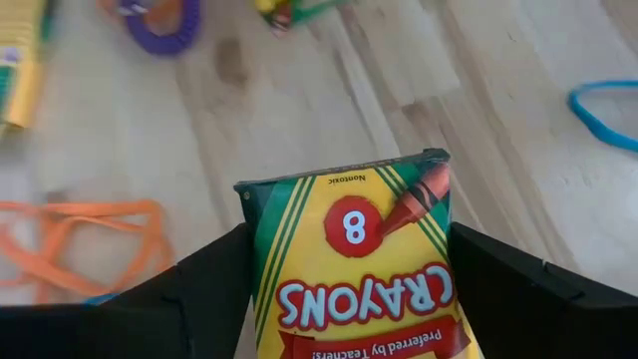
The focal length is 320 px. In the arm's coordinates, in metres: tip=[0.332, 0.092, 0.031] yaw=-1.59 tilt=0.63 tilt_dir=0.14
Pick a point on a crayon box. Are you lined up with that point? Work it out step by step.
Crayon box: pixel (359, 249)
Spot straight below the gripper: (356, 232)
Offset right in the image ≈ 0.001 m
Offset up in the image ≈ -0.006 m
Image right, in the arm's axes = (cos(yaw), sin(yaw)) = (cos(-1.59), sin(-1.59)) = (-0.019, -1.000)
Image up, in the arm's axes = (-sin(yaw), cos(yaw)) = (1.000, -0.019)
Move = offset right × image right + offset up × image up = 0.001 × (-0.019, -1.000) + (-0.006) × (1.000, -0.019) = (-0.006, -0.001) m
Goal = tip + move = (0.332, 0.092) + (-0.006, -0.001) = (0.326, 0.091) m
Distance to move = √((-0.006)² + (-0.001)²) = 0.006 m
Lined up (within 0.02 m)? 0.006 < 0.02, so yes
